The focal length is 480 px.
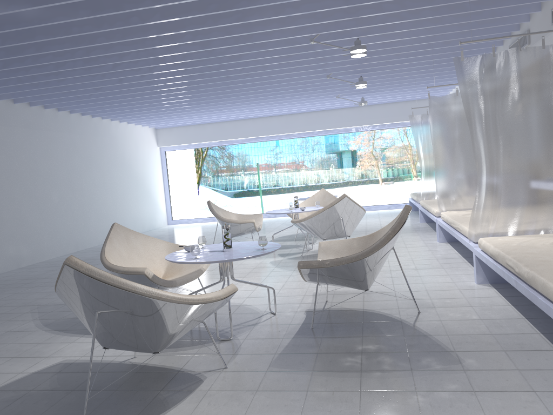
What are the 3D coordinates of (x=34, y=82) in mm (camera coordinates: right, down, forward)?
(-3027, -1566, 5998)

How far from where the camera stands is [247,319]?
352 cm

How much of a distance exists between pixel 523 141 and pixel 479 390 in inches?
94.7

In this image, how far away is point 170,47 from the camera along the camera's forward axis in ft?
17.2

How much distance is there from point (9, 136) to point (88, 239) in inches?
96.8

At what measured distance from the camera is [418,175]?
41.6 feet

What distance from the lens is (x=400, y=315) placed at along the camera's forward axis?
3296mm

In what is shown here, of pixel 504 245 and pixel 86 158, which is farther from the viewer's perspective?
pixel 86 158

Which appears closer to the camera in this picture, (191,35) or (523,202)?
(523,202)

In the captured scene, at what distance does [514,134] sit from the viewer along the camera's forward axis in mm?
3848

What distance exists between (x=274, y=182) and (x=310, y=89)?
519 centimetres

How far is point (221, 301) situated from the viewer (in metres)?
2.44

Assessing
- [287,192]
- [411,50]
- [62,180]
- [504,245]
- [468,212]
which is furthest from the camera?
[287,192]

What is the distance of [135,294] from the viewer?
215 centimetres

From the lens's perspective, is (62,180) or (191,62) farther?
(62,180)

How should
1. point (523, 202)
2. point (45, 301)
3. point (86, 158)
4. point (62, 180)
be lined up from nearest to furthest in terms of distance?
point (523, 202)
point (45, 301)
point (62, 180)
point (86, 158)

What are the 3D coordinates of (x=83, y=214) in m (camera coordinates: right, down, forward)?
(-3.54, 0.13, 8.77)

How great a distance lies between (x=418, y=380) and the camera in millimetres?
2297

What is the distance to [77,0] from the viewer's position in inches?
140

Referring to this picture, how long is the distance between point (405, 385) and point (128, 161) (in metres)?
9.35

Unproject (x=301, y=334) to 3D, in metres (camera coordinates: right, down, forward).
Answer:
(0.16, 0.82, 3.09)

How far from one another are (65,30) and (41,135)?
13.1 feet

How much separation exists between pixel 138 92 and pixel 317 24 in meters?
3.40
